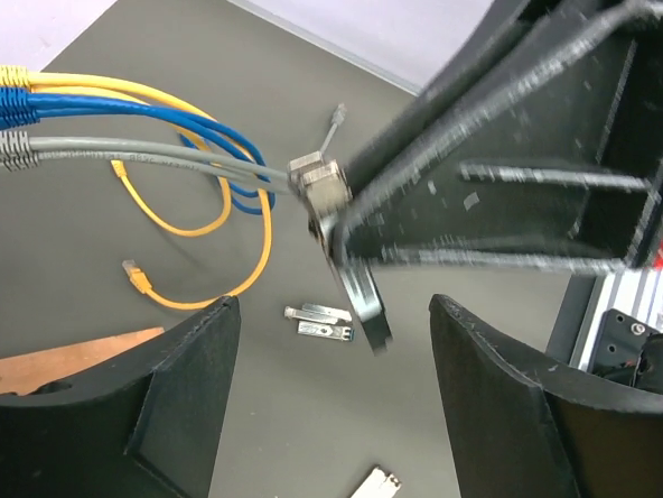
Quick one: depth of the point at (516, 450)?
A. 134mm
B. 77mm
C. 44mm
B. 77mm
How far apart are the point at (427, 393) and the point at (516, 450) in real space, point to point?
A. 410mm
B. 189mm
A. 410mm
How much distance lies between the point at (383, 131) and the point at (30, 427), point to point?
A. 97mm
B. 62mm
A. 97mm
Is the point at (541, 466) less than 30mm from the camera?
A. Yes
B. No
B. No
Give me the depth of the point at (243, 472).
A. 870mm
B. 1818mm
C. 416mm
C. 416mm
